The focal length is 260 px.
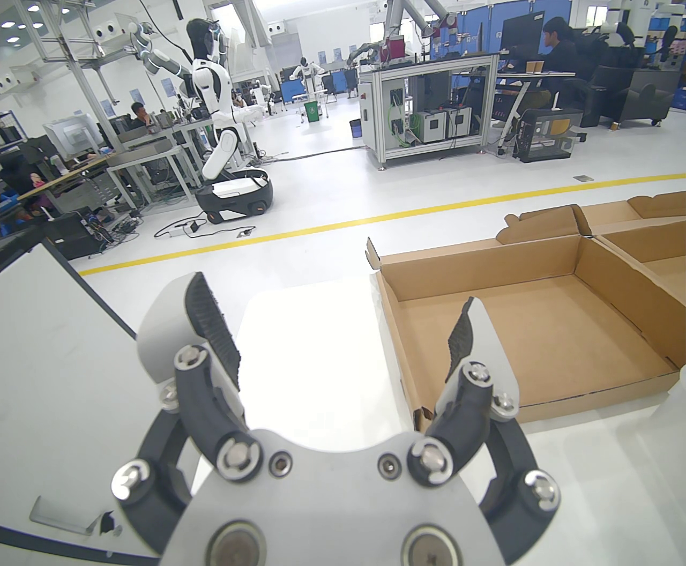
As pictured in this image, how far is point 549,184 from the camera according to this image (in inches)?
79.78

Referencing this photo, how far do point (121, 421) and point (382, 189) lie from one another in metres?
2.472

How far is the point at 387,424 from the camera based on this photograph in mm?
283

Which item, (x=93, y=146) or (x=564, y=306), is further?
(x=93, y=146)

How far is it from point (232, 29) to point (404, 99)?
4.470 metres

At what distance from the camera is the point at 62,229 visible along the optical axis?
91.46 inches

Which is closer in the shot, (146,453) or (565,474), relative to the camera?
(146,453)

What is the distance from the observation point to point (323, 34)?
4729 millimetres

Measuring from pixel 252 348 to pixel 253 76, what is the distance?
7.007 meters

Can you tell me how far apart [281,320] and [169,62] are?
343.2cm

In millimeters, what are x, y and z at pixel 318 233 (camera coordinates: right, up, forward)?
(-122, 417, 2032)

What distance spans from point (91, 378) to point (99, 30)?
4489 millimetres

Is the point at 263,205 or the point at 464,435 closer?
the point at 464,435

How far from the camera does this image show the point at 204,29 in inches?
68.60

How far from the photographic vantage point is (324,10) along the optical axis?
4.466 m

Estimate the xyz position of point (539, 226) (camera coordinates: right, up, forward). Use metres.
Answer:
(0.377, 0.109, 0.454)

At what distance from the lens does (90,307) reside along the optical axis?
445 mm

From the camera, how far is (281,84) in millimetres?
5861

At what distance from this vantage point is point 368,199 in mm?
2345

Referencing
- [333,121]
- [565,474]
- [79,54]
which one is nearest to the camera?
[565,474]

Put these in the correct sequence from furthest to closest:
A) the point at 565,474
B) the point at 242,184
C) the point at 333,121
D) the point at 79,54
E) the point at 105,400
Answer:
the point at 333,121, the point at 79,54, the point at 242,184, the point at 105,400, the point at 565,474

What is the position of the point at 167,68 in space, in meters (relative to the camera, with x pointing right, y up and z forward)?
(-1.690, 2.212, 2.416)

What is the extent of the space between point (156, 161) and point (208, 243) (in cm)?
201.9
